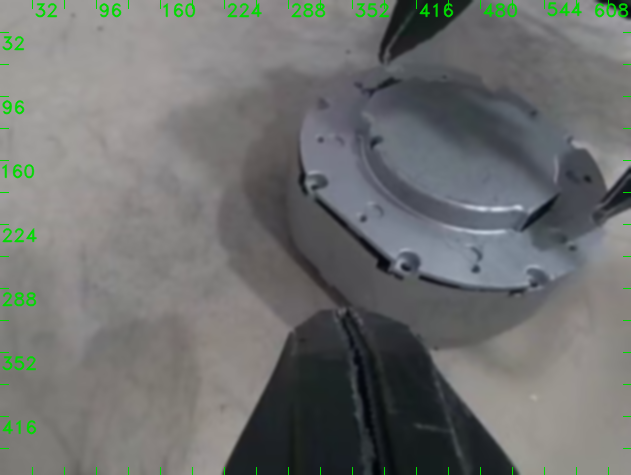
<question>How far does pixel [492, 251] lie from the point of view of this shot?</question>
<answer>17.0 cm</answer>
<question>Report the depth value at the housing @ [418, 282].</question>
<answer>16.4 cm</answer>
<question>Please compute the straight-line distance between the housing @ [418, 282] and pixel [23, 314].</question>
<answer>10.4 cm</answer>
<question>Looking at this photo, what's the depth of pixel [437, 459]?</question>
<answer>6.2 cm</answer>
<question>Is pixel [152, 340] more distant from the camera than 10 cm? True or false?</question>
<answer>true</answer>
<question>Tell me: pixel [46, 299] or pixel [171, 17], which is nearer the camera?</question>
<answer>pixel [46, 299]</answer>
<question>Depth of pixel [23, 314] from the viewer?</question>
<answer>16.8 cm</answer>
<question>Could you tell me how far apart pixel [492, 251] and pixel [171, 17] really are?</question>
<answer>17.1 cm</answer>
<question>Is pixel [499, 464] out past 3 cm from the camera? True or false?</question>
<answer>true</answer>
